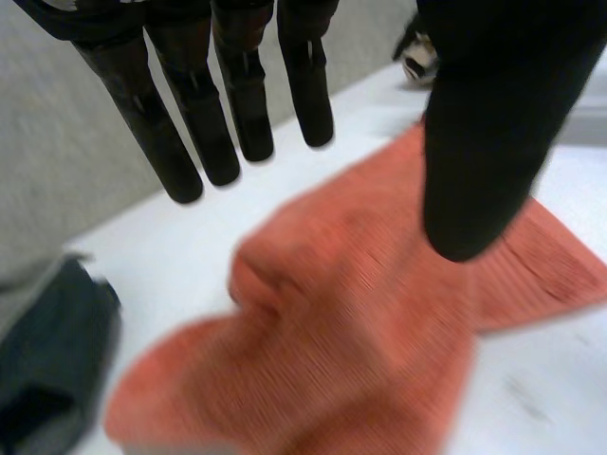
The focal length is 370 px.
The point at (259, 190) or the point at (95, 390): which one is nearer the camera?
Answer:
The point at (95, 390)
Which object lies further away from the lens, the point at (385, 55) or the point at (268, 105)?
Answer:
The point at (385, 55)
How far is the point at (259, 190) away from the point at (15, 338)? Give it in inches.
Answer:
12.1 inches
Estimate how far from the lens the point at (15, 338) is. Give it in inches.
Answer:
11.7 inches
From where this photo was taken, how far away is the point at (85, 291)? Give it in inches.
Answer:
12.9 inches
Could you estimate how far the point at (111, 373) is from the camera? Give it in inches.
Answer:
11.8 inches
